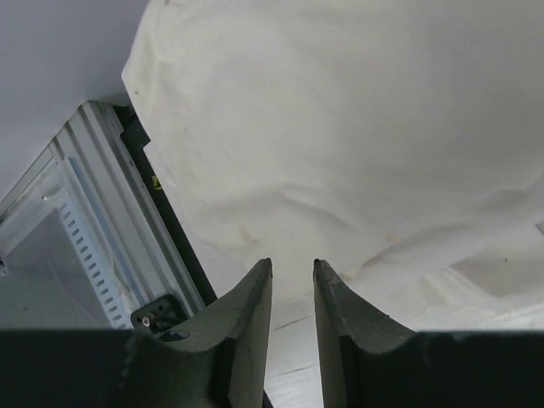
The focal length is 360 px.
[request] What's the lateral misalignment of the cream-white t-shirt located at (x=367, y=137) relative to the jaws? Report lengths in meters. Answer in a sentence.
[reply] The horizontal offset in the image from the tool tip to the cream-white t-shirt located at (x=367, y=137) is 0.038 meters right.
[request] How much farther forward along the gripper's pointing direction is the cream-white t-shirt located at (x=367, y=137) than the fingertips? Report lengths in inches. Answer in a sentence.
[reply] The fingertips would draw level with the cream-white t-shirt located at (x=367, y=137) after a forward move of 2.8 inches.
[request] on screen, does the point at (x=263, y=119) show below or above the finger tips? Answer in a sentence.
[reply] The point at (x=263, y=119) appears above the finger tips in the camera image.
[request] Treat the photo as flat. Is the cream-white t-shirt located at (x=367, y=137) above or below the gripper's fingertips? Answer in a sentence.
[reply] The cream-white t-shirt located at (x=367, y=137) appears above the gripper's fingertips in the photo.
